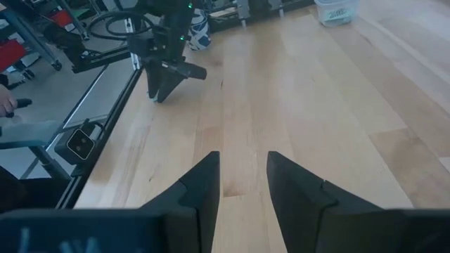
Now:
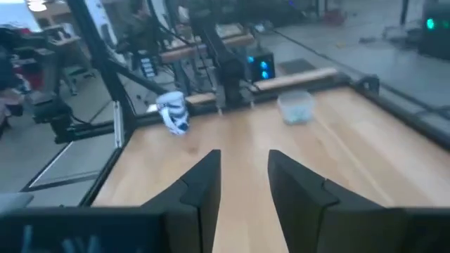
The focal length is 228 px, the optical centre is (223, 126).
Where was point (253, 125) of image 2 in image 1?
[284, 33]
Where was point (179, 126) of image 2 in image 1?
[200, 41]
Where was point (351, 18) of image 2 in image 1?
out of view
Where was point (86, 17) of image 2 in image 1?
out of view
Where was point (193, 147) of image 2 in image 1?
[217, 61]
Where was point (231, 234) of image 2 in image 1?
[269, 135]
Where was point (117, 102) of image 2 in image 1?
[129, 20]
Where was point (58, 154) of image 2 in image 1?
[82, 99]
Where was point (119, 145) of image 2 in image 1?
[137, 67]
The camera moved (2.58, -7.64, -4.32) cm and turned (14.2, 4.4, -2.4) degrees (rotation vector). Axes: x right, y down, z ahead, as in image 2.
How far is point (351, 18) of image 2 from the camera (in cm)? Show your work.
Match in image 1: out of view, so can't triangulate
Estimated depth ≈ 441.1 cm
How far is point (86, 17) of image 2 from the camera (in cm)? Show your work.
Match in image 1: out of view, so can't triangulate
Estimated depth ≈ 60.8 cm
